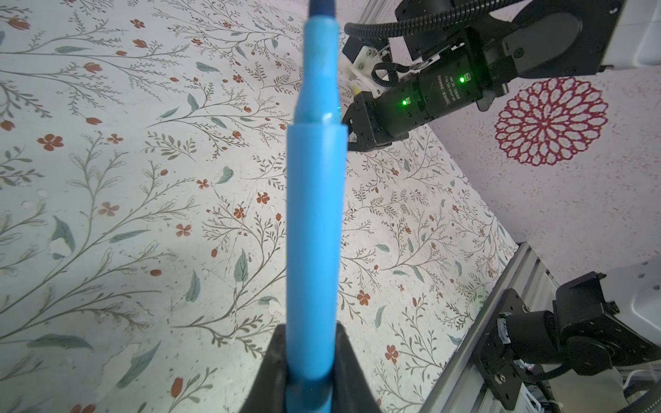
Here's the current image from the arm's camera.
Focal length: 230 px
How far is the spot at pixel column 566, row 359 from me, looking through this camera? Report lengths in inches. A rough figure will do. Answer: ~12 inches
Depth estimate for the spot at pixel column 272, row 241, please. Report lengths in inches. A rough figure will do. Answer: ~10 inches
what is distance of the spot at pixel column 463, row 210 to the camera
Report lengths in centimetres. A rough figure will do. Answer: ~50 centimetres
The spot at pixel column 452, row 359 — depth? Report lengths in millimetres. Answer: ~307 millimetres
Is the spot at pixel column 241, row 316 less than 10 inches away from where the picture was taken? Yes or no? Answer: yes
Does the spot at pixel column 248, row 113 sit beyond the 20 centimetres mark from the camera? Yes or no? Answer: yes
